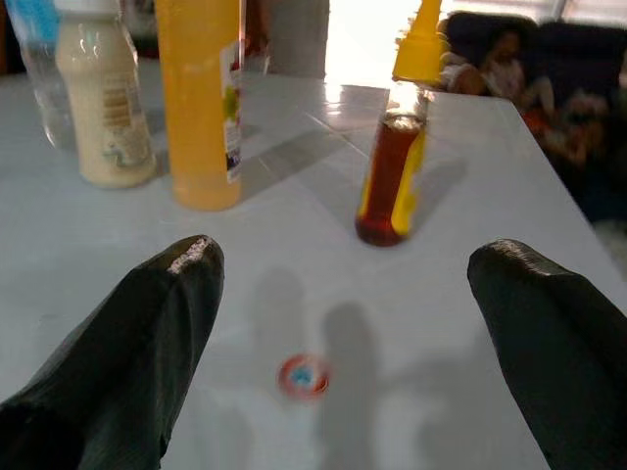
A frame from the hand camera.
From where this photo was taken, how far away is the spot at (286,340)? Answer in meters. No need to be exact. It's roughly 0.24 meters from the lens.
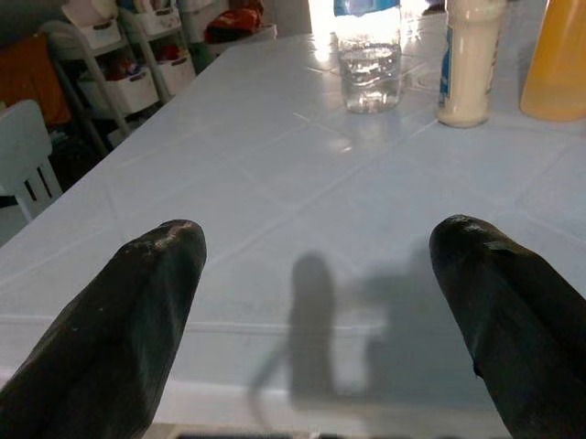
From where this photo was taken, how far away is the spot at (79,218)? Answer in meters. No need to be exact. It's roughly 0.32 meters from the lens.
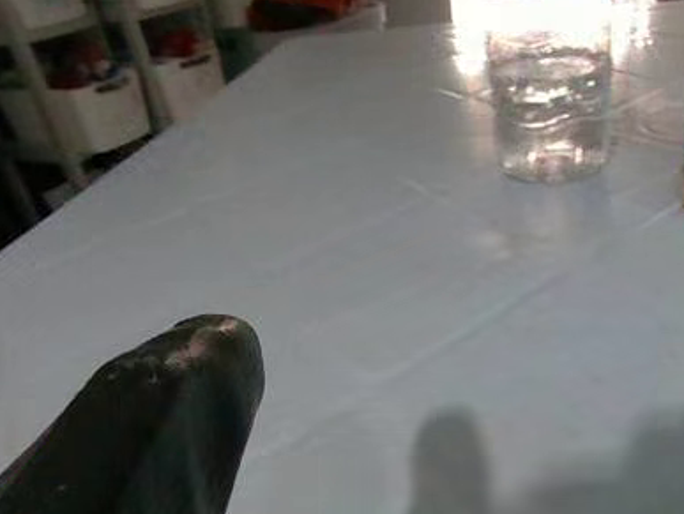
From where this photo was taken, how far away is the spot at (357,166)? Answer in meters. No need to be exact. It's roughly 0.45 meters from the lens.
